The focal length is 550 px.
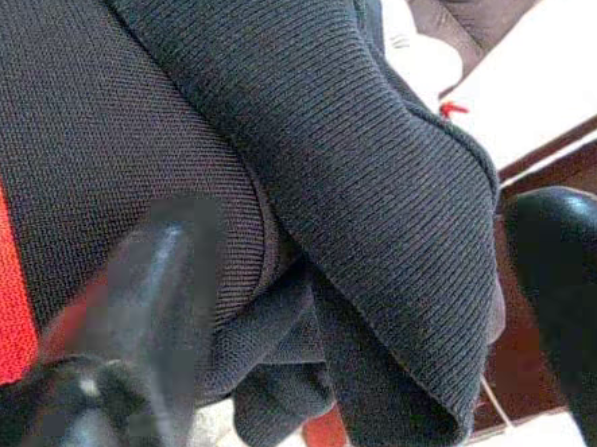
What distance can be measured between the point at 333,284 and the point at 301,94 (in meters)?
0.04

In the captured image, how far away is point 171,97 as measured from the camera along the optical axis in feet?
0.37

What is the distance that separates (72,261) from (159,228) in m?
0.04

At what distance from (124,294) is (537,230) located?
2.68 inches

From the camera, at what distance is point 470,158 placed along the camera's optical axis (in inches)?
4.61

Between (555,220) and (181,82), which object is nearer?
(555,220)

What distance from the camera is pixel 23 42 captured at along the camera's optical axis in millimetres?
105

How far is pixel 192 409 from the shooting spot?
74 mm

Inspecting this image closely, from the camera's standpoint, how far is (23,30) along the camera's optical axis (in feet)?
0.35

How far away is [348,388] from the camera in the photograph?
0.371ft

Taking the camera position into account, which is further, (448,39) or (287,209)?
(448,39)

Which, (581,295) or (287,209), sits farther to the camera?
(287,209)

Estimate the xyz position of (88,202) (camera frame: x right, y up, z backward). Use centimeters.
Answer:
(-4.1, 0.4, -10.3)

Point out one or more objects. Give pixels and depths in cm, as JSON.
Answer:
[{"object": "garment", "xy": [294, 127], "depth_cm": 10.9}]

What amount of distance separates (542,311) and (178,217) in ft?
0.20

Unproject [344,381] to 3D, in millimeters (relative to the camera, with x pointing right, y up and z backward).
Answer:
(9, -32, -111)

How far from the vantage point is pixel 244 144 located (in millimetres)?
115

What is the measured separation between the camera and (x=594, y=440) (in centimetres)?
7.8
